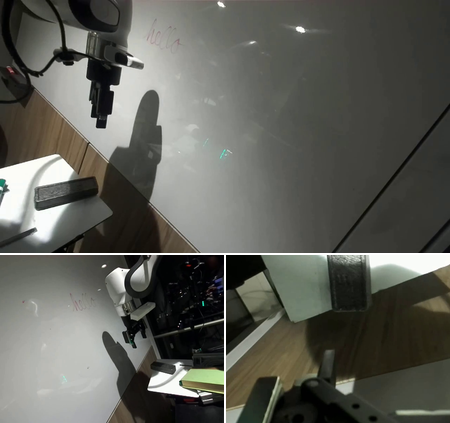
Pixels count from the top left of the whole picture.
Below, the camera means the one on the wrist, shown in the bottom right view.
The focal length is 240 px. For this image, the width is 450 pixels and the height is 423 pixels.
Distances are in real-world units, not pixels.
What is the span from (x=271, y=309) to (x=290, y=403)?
141.2cm

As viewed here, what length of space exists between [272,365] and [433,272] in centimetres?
64.3

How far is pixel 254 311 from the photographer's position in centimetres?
149.0

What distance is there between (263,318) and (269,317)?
0.098 m

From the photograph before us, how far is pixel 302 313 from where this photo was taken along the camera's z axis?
1.218ft

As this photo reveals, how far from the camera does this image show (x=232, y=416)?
56.9 cm

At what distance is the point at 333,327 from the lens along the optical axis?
797 mm

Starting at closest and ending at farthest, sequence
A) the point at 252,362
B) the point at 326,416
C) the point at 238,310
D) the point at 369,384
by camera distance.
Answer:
the point at 326,416 → the point at 369,384 → the point at 252,362 → the point at 238,310

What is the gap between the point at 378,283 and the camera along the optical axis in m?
0.316

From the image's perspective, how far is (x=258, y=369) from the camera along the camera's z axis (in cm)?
75.2

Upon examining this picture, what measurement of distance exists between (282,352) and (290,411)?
2.288 ft

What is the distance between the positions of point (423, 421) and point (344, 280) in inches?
9.55

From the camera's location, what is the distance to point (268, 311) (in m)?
1.471

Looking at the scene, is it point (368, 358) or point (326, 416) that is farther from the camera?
point (368, 358)

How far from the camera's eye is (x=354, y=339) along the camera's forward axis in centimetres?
64.6

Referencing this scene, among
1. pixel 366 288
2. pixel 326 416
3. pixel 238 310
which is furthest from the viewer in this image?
pixel 238 310

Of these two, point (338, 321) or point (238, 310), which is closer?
point (338, 321)

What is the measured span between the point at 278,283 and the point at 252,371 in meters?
0.452

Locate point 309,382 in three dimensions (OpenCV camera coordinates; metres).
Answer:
(-0.013, 0.020, 0.116)

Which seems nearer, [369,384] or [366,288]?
[366,288]

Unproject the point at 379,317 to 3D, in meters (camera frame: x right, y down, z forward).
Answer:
(0.122, -0.063, 0.703)

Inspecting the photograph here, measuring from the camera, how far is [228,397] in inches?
25.94

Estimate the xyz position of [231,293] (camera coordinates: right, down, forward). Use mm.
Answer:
(-611, -261, 1464)
